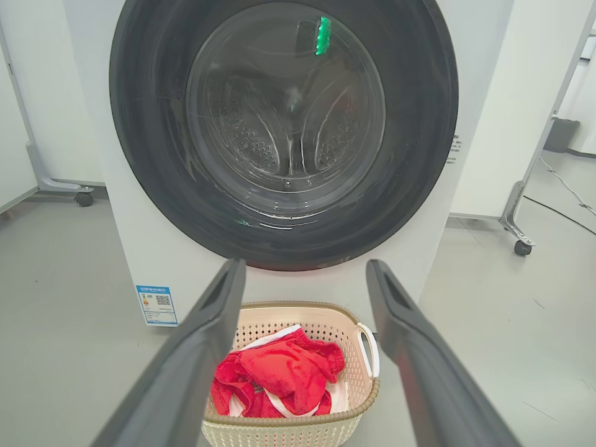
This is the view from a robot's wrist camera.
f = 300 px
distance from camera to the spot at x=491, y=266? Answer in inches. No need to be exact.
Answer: It's 38 in away.
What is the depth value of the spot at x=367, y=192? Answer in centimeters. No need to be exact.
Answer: Depth: 47 cm.
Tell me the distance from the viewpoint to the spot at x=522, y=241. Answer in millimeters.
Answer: The camera is 1028 mm from the spot at x=522, y=241.
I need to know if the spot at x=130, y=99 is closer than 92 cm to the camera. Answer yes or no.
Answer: yes
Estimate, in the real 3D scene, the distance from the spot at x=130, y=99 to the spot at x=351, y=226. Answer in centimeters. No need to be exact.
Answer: roughly 35 cm
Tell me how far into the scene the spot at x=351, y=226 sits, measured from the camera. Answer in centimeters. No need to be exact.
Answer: It's 48 cm away.
